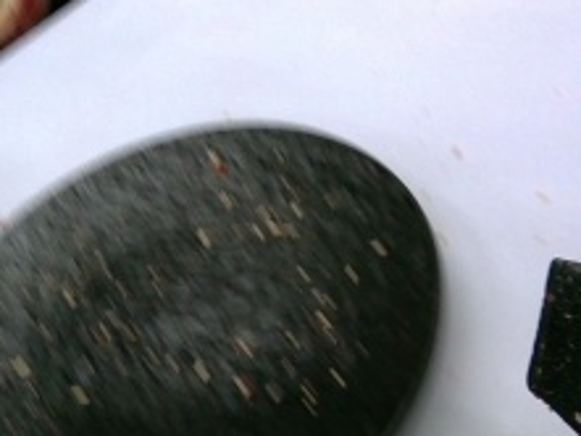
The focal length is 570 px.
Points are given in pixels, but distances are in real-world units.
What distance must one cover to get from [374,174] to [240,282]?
0.214 feet

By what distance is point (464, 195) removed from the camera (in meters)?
0.235

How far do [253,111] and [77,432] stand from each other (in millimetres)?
198

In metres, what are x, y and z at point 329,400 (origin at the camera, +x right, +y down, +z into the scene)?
(0.011, 0.054, 0.171)

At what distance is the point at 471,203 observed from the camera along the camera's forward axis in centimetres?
23.1

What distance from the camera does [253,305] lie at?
0.686 feet

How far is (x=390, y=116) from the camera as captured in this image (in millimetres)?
284

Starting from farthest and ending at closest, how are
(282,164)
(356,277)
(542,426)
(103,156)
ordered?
(103,156) → (282,164) → (356,277) → (542,426)

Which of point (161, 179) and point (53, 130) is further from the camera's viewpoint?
point (53, 130)

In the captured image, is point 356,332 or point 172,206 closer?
point 356,332

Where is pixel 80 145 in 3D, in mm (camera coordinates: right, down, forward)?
(-137, -48, 359)

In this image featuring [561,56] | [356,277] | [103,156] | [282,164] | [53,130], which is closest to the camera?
[356,277]

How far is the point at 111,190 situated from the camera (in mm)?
273

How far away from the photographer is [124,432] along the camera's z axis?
18.5 centimetres

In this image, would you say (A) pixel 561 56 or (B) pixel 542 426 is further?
(A) pixel 561 56

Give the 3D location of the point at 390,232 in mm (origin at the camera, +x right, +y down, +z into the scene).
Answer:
(33, 5, 204)

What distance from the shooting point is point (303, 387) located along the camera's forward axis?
17.8cm

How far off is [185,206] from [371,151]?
0.088m

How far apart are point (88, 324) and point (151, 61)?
25.1cm

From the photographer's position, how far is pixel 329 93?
314mm

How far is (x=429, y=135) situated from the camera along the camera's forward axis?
0.266 metres

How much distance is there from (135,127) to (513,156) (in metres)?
0.218

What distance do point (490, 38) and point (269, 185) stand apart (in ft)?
0.476
